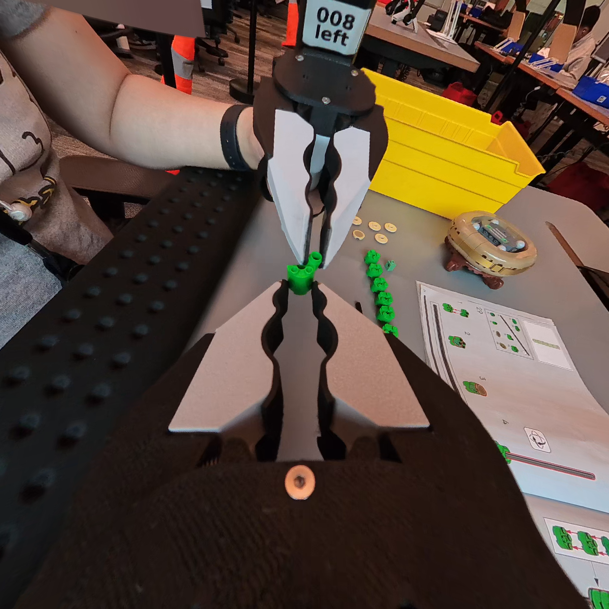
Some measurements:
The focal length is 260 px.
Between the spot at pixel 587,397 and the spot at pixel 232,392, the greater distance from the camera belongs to the spot at pixel 587,397.
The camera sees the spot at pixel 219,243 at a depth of 244 mm.
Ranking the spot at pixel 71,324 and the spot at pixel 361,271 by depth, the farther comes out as the spot at pixel 361,271.
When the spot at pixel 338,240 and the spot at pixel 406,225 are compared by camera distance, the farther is the spot at pixel 406,225.
